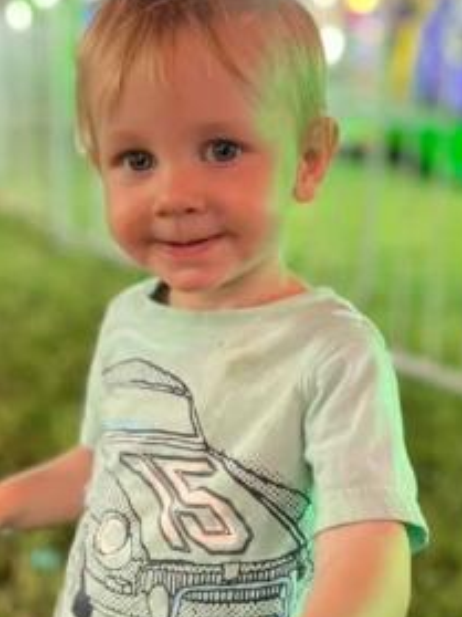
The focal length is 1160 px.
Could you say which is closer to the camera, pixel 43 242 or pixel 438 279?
pixel 438 279

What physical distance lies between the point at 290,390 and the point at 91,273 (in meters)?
4.17

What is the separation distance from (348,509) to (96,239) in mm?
4810

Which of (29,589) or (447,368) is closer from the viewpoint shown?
(29,589)

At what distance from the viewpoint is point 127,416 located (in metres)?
1.22

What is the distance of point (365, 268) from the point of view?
4.15 meters

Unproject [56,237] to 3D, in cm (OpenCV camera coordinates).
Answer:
(-91, -37, 603)

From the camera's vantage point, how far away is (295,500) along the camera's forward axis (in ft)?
3.74

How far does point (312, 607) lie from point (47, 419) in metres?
2.44

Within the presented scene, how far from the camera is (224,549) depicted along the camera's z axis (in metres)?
1.14

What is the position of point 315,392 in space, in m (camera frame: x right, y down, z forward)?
(0.08, 0.08, 1.10)

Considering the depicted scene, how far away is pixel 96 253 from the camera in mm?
5671

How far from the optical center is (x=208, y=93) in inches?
40.8

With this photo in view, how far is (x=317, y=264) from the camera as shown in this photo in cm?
487

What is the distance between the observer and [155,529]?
1165mm

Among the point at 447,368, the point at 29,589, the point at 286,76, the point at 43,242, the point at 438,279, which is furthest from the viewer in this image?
the point at 43,242

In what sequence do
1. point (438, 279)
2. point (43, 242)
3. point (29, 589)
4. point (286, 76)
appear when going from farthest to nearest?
point (43, 242)
point (438, 279)
point (29, 589)
point (286, 76)

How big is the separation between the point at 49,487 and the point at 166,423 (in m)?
0.29

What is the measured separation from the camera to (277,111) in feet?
3.51

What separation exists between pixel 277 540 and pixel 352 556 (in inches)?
5.4

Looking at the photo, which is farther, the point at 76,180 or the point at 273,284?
the point at 76,180

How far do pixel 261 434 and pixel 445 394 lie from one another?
2780 mm

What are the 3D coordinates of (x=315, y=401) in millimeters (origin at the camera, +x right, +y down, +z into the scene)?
(78, 87, 1099)
